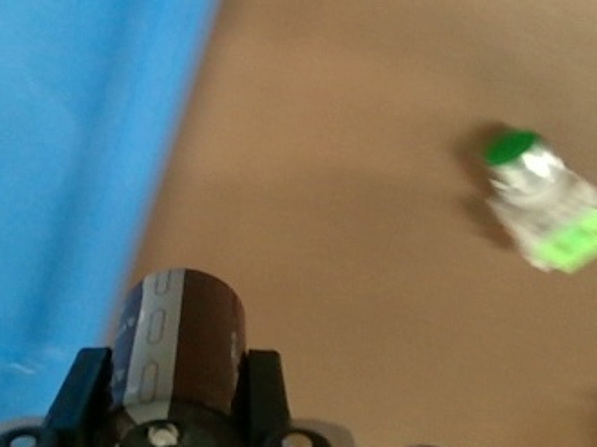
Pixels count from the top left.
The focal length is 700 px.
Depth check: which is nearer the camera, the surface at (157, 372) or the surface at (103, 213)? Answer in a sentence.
The surface at (157, 372) is closer.
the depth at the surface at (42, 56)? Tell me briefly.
Close to 0.279 meters.
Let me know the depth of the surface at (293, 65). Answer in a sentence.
I'd estimate 0.300 meters.
